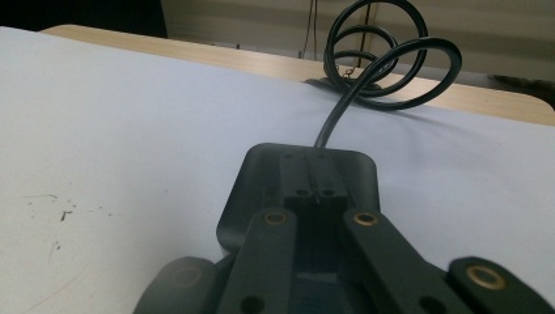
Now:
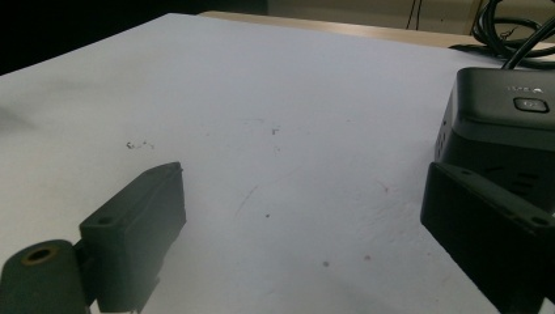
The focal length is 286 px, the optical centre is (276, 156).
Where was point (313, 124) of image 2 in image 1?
[120, 200]
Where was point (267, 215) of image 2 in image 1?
out of view
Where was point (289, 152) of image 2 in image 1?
[73, 250]
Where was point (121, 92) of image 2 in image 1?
out of view
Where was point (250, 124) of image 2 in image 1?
[36, 205]
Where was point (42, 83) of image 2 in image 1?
out of view
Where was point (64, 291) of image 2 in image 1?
on the gripper
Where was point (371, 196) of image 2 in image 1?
out of view
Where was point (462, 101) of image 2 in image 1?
[228, 206]
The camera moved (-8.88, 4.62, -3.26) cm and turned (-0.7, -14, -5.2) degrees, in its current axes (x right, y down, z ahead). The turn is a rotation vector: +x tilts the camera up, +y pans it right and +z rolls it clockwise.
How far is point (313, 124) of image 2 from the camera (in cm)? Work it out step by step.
In image 1: (120, 200)
Lens distortion: small
Without the rotation = (120, 200) rotated by (0.7, 14, 5.2) degrees = (199, 182)
Shift in x = 199 - 313 = -114 px
Pixels from centre = 199 - 276 = -77 px
Depth = (focal length * move right - pixels from centre * move ahead) / shift = (286 * (-8.88) - (-77) * (-3.26)) / (-114) = (-2539.68 - 251.02) / (-114) = -2790.7 / (-114) = 24.5 cm
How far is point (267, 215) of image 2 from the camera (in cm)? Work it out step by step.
In image 1: out of view, so can't triangulate
Estimated depth: about 17.7 cm
